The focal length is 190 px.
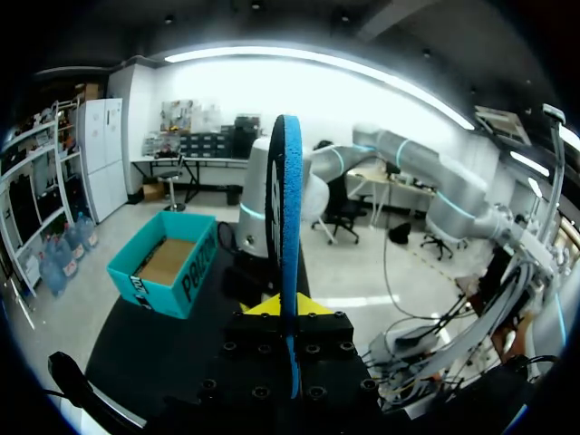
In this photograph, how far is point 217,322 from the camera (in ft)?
1.639

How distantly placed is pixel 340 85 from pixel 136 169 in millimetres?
3863

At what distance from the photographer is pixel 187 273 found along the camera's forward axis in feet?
1.620

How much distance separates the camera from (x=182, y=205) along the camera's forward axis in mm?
2643

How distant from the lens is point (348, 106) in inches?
105.43

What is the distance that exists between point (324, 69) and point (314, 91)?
49.1 cm

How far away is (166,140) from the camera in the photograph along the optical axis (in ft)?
8.611

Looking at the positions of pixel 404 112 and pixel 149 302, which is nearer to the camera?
pixel 149 302

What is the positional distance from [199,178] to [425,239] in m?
4.224

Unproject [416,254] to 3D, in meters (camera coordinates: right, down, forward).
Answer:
(1.861, 0.469, 2.375)

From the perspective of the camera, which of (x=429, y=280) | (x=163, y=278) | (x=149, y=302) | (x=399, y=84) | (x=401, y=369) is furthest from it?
(x=399, y=84)

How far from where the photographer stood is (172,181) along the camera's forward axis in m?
2.260

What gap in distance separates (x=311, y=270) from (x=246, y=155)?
1.818m

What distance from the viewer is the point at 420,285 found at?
1.803m

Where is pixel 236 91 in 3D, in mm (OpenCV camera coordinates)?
(-891, -2140, 2488)

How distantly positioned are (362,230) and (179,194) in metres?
3.206

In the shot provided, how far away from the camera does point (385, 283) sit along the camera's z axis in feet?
6.001

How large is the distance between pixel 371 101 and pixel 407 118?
808 mm

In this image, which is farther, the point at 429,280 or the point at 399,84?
the point at 399,84

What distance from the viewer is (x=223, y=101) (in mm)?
2547

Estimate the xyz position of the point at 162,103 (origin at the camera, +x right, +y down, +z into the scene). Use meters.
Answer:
(-2.337, -2.167, 2.395)

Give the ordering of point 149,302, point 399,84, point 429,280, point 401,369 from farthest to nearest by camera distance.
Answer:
point 399,84 > point 429,280 > point 401,369 > point 149,302

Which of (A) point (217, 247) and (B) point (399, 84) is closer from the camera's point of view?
(A) point (217, 247)
